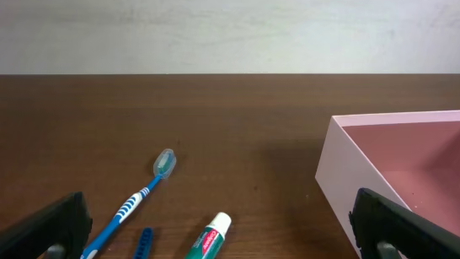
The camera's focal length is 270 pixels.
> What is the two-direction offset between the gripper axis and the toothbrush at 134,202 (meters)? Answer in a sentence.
To line the gripper up with the toothbrush at 134,202 in its own frame, it should move 0.094m to the left and 0.147m down.
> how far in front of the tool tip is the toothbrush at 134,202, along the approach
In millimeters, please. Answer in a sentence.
In the pointing direction, the distance still to close between the jaws and the toothbrush at 134,202 is 145mm.
